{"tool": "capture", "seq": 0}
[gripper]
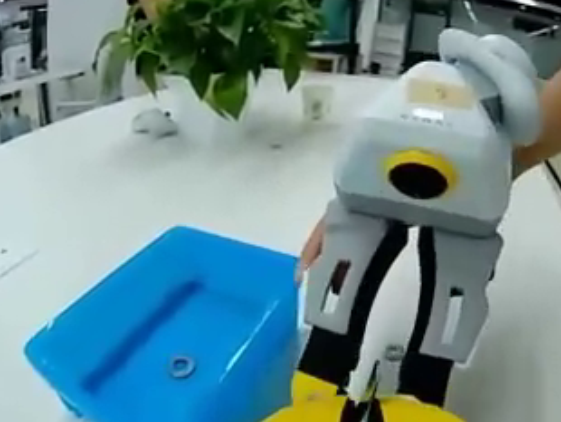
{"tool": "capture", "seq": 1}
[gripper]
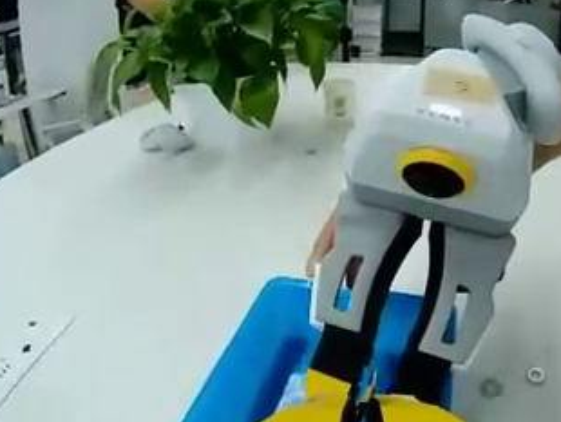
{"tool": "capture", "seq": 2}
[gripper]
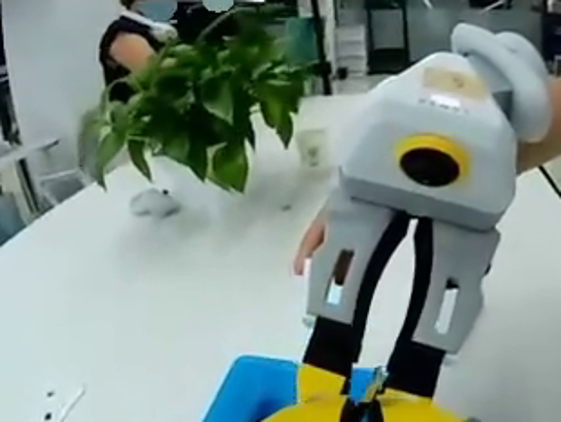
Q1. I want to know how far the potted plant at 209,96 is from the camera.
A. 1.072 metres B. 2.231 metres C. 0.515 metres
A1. C

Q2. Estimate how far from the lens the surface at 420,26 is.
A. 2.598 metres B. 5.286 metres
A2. B

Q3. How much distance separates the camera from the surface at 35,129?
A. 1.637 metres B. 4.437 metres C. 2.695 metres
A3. C

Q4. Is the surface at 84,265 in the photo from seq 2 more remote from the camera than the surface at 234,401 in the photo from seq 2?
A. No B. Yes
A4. B

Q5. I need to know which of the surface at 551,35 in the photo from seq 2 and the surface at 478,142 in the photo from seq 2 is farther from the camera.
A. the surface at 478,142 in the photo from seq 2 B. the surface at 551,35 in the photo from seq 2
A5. B

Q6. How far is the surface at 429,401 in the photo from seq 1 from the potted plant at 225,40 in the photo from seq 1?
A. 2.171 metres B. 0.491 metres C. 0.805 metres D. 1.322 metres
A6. B

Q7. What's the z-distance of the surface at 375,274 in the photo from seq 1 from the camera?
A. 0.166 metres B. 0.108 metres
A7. A

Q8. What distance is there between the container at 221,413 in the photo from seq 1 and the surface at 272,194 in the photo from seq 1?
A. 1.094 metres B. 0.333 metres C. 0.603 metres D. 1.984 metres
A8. B

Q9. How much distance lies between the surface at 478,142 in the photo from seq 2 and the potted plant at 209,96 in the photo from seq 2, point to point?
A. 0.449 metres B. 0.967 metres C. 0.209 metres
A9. A

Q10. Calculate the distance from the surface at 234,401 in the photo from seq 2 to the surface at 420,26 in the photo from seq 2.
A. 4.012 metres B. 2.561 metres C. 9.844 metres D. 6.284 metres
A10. D

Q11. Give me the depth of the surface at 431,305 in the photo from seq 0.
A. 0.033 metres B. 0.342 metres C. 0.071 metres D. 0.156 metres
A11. D

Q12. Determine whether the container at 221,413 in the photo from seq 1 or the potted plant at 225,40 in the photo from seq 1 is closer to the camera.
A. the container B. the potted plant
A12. A

